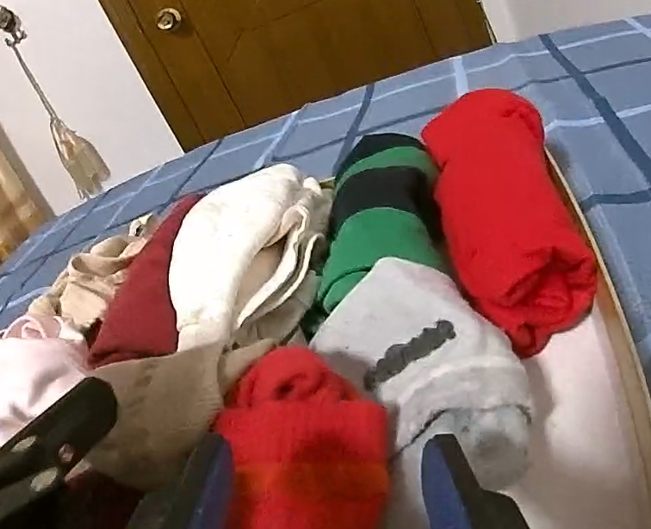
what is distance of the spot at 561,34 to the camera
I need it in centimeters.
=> 50.8 centimeters
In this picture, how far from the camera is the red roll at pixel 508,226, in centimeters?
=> 18.2 centimeters
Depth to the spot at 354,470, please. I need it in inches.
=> 5.6 inches
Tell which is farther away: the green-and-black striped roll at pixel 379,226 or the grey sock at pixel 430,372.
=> the green-and-black striped roll
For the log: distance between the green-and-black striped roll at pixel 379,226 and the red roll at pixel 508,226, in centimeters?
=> 5.5 centimeters
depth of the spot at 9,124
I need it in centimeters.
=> 124.7 centimeters
